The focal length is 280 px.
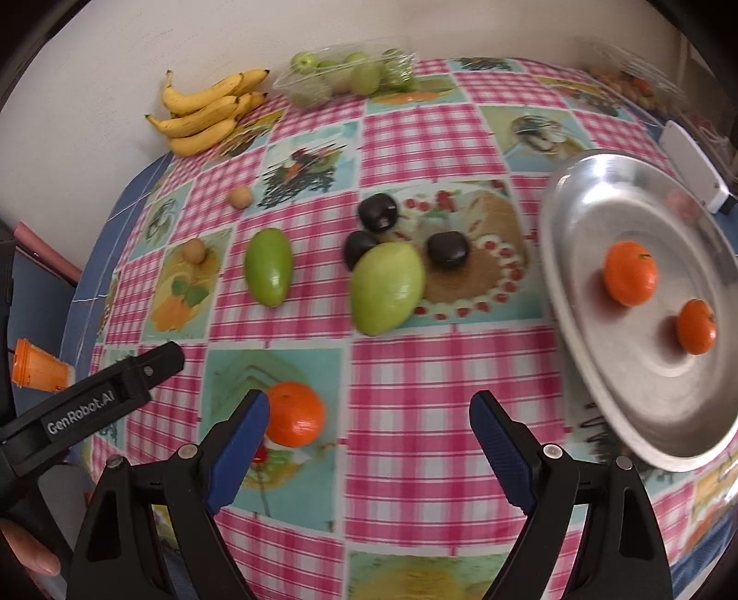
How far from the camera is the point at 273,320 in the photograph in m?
0.193

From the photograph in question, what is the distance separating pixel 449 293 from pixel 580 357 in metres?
0.087

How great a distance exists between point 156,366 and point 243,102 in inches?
17.76

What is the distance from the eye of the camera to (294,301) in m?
0.194

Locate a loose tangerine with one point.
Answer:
(295, 413)

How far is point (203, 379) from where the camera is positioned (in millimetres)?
192

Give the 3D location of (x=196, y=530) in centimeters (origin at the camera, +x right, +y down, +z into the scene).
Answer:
(-3.8, 4.7, 4.1)

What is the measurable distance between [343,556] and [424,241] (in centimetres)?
20.8

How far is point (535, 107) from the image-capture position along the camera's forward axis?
20.8 cm

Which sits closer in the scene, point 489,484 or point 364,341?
point 489,484

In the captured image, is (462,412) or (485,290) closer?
(462,412)

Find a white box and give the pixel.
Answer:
(692, 161)

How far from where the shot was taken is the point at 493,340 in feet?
0.490

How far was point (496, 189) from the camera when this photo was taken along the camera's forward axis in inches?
7.24

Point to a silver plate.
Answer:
(599, 194)

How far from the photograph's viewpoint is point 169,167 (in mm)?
404

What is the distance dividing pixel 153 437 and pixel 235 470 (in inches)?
7.86

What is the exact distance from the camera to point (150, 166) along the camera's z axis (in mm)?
471

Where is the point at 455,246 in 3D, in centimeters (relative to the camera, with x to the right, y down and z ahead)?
(5.1, -4.1, 15.5)

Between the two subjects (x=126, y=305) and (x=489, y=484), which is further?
(x=126, y=305)
